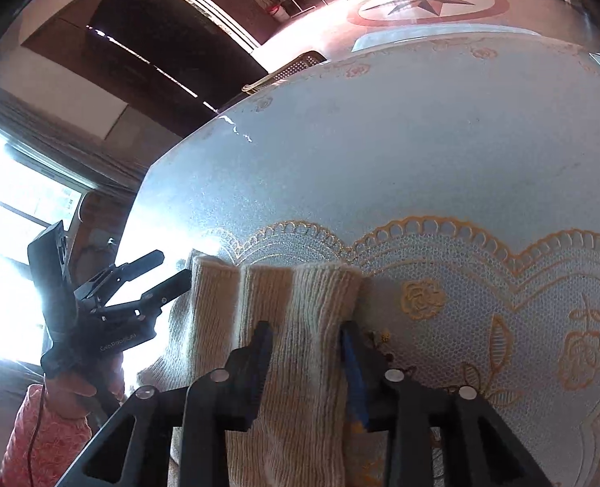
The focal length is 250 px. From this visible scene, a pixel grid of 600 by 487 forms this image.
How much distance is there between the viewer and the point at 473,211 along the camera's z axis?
0.107m

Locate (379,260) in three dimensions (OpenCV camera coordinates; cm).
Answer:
(4.2, 0.9, 13.0)

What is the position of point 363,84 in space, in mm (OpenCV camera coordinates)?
(57, -146, 191)

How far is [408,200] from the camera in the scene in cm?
13.2

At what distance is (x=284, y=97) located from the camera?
258mm

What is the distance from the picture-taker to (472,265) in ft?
0.327

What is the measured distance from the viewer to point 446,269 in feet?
0.352

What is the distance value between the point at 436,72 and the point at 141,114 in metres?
2.896

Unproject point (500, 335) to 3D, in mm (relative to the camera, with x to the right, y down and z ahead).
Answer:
(90, 39, 80)

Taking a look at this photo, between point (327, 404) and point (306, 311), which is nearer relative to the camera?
point (327, 404)

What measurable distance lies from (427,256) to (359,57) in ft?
0.758

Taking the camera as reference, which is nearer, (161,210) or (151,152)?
(161,210)

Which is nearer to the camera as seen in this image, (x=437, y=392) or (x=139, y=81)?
(x=437, y=392)

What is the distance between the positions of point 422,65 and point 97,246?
2.486 meters

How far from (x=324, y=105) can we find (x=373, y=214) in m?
0.132

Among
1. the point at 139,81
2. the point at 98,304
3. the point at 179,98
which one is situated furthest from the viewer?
the point at 179,98

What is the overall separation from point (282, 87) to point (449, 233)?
0.888 ft

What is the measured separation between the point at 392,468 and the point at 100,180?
259.5 centimetres

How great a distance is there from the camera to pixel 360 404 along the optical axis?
69 mm

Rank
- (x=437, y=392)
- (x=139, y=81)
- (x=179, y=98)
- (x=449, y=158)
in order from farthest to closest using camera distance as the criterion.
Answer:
(x=179, y=98)
(x=139, y=81)
(x=449, y=158)
(x=437, y=392)

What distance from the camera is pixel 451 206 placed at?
0.379 feet

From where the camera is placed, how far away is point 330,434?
0.098m

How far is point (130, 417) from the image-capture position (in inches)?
1.99
